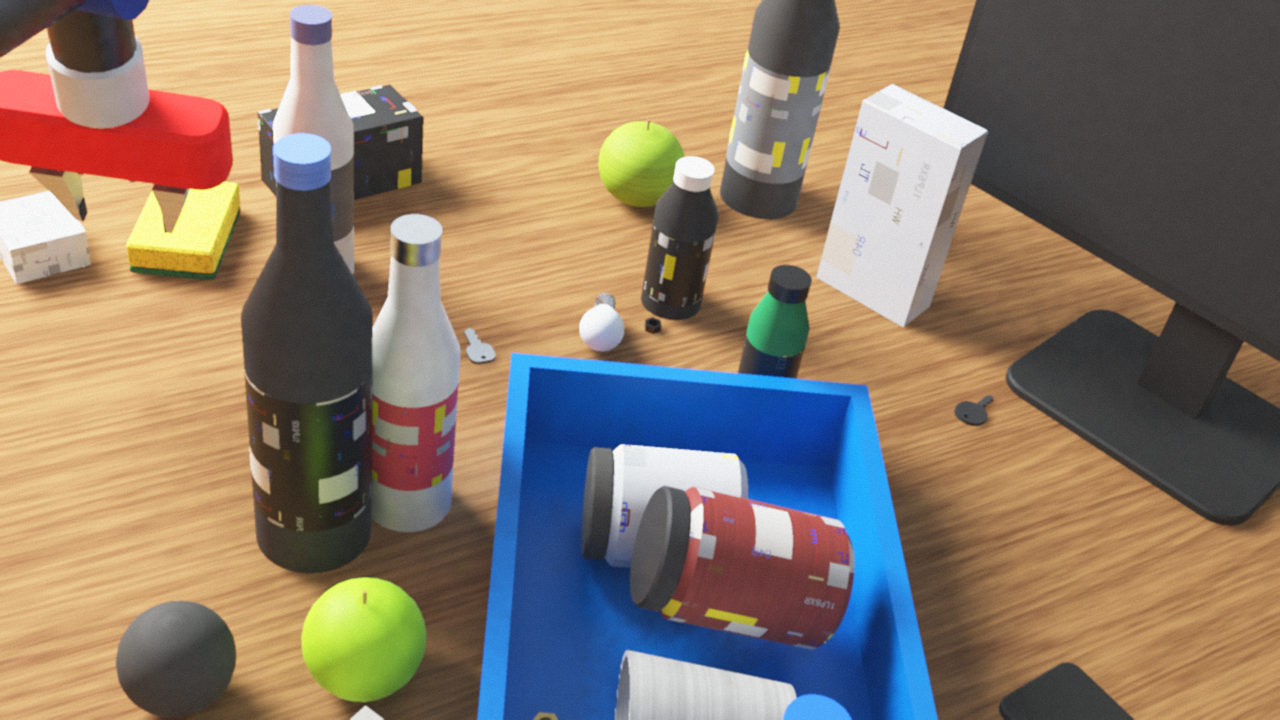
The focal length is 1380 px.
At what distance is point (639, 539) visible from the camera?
86.9 cm

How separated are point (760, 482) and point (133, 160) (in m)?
0.491

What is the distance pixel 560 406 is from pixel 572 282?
0.209m

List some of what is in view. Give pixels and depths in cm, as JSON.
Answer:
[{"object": "key", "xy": [973, 411], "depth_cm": 111.7}, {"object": "bottle", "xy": [681, 243], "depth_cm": 111.3}]

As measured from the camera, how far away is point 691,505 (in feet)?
2.722

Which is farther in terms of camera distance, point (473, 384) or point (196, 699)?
point (473, 384)

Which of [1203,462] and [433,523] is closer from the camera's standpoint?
[433,523]

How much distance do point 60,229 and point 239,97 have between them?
300mm

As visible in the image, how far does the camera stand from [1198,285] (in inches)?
42.34

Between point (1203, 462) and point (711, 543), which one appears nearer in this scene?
point (711, 543)

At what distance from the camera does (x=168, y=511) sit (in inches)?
36.65

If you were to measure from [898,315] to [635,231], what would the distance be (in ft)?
0.815

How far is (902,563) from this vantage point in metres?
0.878

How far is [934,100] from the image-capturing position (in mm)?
1526

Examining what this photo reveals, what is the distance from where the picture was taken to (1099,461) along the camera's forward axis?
109.5 centimetres

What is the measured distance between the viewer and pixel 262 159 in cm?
122.2

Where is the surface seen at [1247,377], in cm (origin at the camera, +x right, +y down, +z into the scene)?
(53.0, 1.5, 120.6)

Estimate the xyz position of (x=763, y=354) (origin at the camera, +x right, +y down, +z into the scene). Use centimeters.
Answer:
(9.0, -0.4, 101.3)
